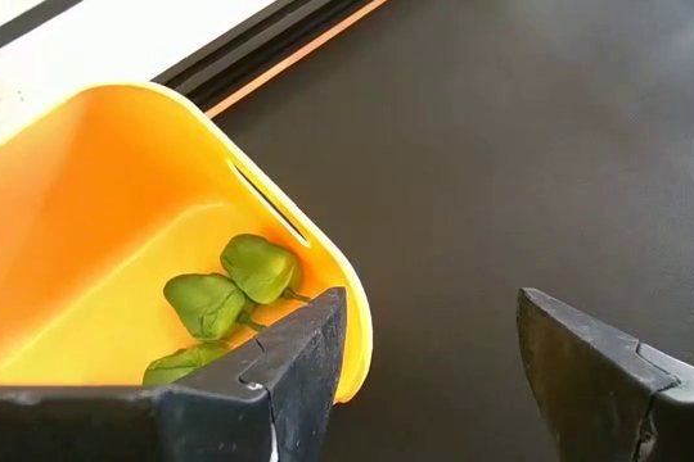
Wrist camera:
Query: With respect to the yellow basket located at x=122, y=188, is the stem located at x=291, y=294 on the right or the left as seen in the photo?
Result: right
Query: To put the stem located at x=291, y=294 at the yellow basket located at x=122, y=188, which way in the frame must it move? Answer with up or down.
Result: up
